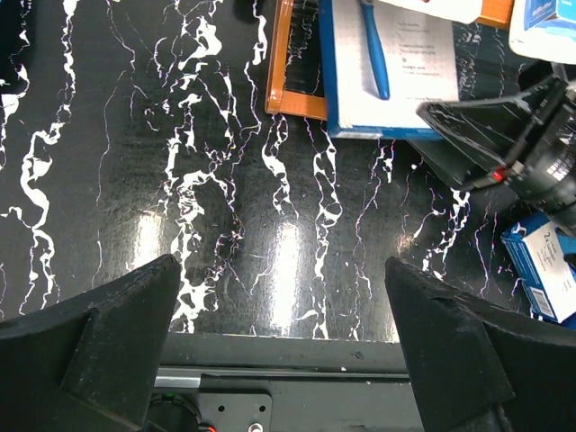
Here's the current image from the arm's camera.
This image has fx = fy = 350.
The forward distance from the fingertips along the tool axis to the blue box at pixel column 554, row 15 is 0.154 m.
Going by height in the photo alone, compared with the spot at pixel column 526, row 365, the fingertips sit higher.
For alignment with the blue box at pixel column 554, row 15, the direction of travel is right.
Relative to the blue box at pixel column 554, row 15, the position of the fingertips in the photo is lower.
